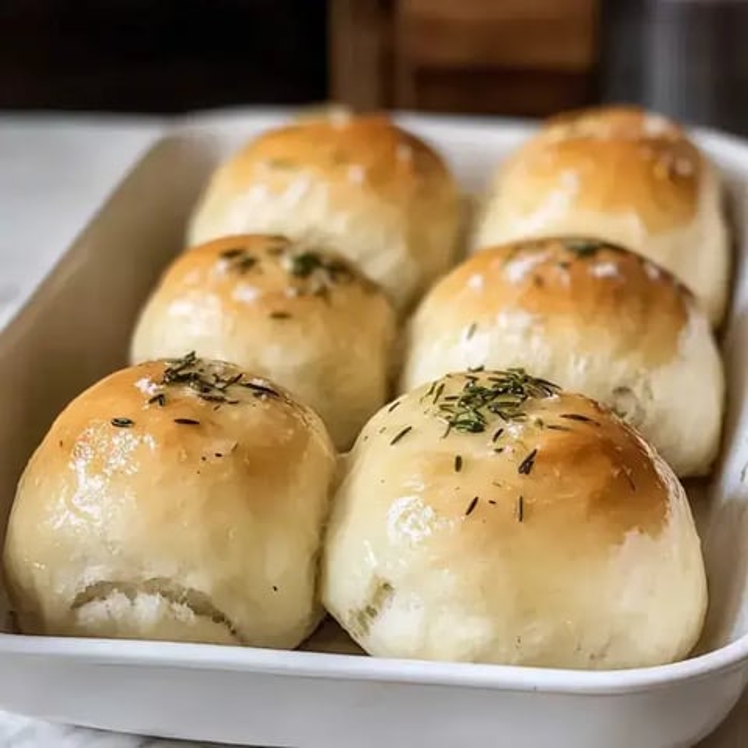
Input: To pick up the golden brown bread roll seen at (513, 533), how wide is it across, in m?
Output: 0.082 m
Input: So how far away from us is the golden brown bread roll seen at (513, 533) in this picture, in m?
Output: 0.448 m
